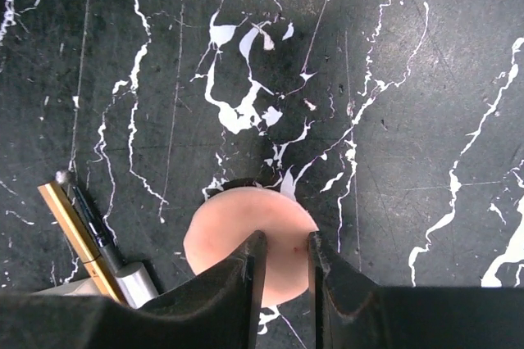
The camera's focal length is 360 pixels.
If the gold pencil at column 78, row 230 were pushed farther away from the gripper in the camera view, which side of the gripper would it end up on, left or right?
a. right
b. left
b. left
If the small pinkish disc at column 226, row 222 and the gold pencil at column 78, row 230 swapped places, would the small pinkish disc at column 226, row 222 end up farther right in the picture?
a. yes
b. no
b. no
